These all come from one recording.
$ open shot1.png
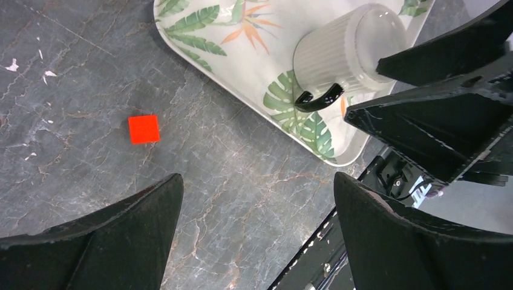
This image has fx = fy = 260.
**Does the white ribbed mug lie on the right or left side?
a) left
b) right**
b) right

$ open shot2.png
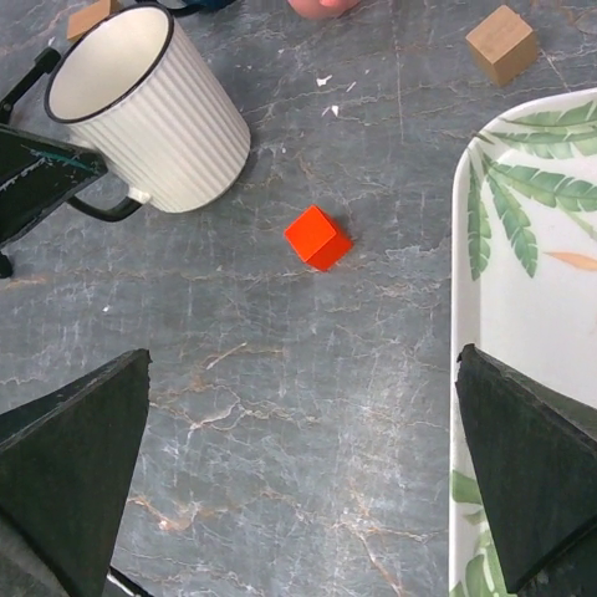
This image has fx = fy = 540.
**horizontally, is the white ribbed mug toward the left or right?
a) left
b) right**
a) left

